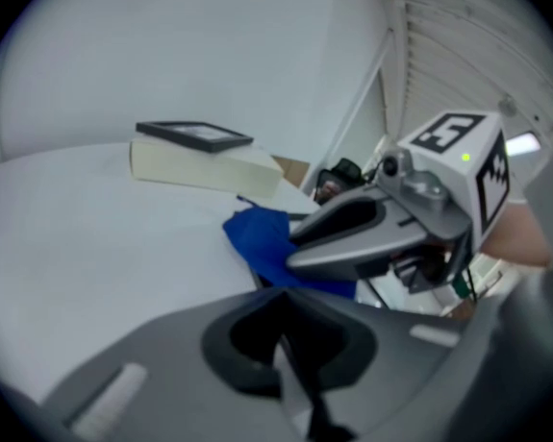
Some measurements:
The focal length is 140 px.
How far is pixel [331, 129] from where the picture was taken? About 101.3 centimetres
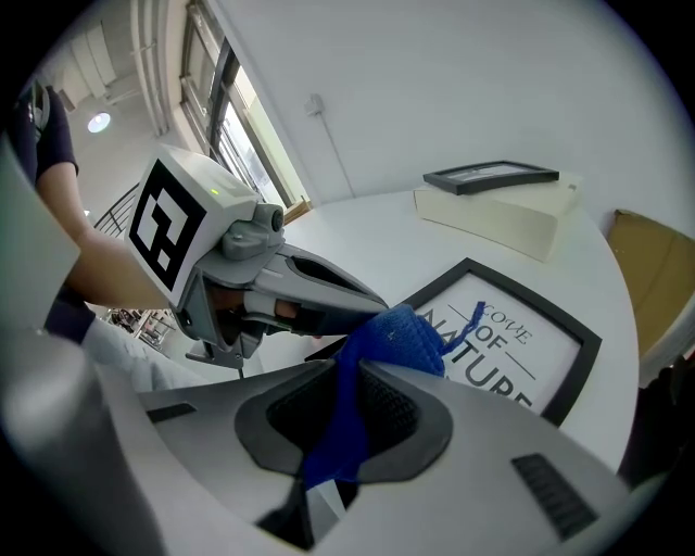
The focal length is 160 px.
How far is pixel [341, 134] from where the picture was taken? About 59.4 centimetres
